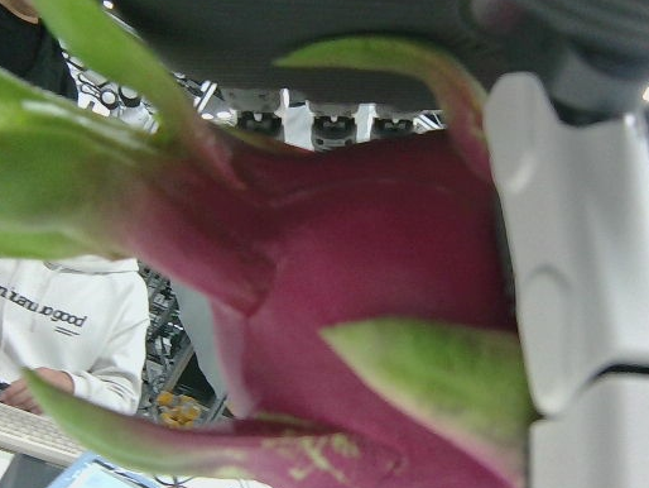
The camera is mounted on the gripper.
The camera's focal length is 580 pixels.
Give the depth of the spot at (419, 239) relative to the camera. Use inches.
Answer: The depth is 3.6 inches.
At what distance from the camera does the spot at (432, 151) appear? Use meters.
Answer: It's about 0.098 meters away.
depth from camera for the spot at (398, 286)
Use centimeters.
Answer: The spot at (398, 286) sits about 9.1 centimeters away.
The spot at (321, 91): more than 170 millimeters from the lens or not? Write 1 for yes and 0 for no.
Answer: 0
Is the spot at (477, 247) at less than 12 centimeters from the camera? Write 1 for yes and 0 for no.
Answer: 1
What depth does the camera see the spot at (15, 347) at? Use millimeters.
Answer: The depth is 1235 millimeters.
